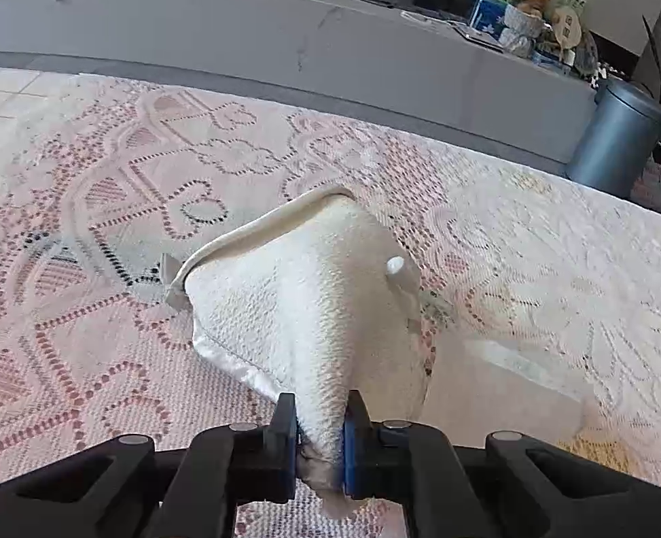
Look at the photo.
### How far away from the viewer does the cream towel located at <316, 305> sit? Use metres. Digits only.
0.161

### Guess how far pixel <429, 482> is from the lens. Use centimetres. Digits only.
8.0

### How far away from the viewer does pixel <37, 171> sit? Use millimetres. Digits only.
269

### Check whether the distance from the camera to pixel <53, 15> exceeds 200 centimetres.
nope

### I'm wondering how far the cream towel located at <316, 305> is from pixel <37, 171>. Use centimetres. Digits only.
21.7

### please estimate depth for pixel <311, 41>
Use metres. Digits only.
1.413

